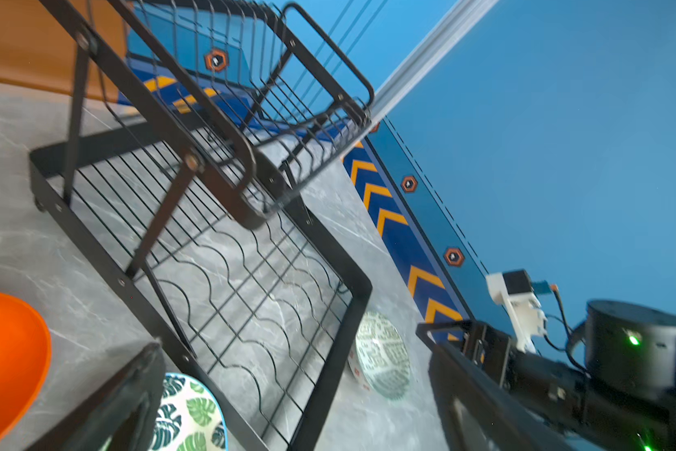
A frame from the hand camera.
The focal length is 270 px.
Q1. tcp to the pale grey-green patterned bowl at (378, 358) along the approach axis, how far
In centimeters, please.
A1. 24.6

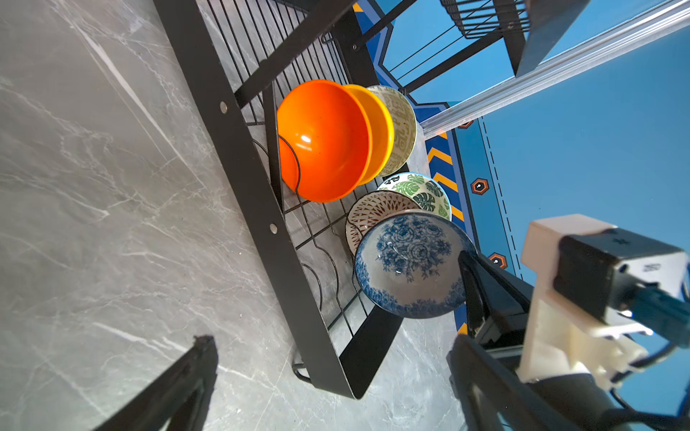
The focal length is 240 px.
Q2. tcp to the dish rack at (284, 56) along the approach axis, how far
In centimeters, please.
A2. 11.1

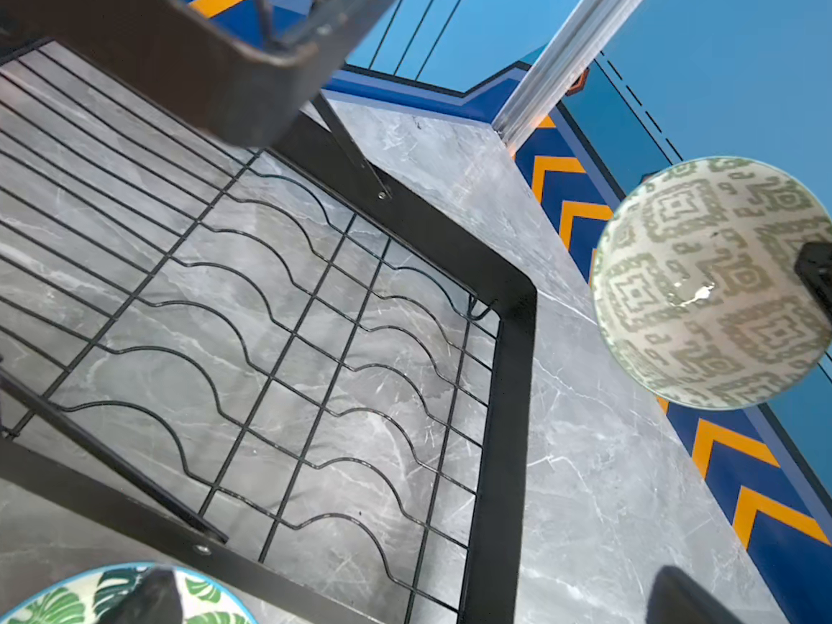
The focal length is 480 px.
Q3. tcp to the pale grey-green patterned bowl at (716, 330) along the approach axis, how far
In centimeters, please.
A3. 18.8

